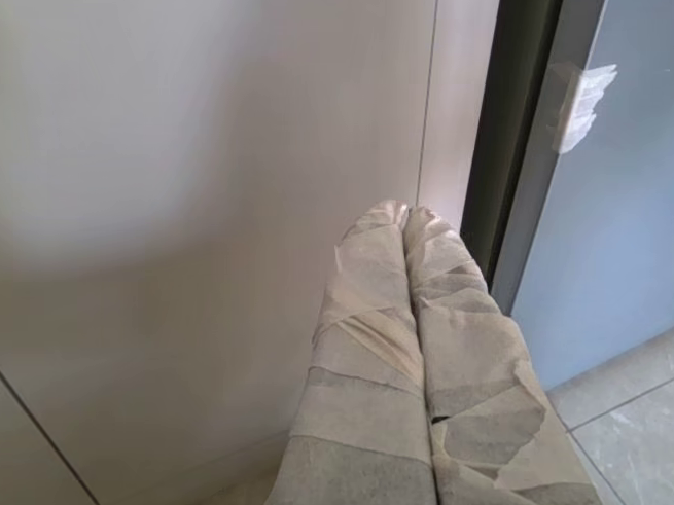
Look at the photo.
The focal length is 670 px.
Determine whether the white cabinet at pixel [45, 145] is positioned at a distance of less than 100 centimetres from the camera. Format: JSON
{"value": true}

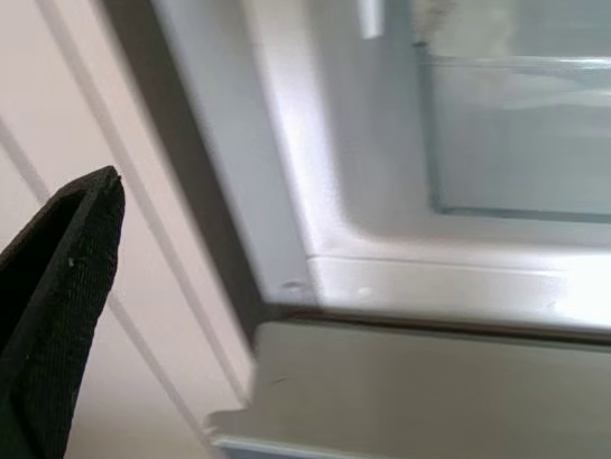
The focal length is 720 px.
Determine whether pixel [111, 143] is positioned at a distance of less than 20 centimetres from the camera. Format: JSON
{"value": false}

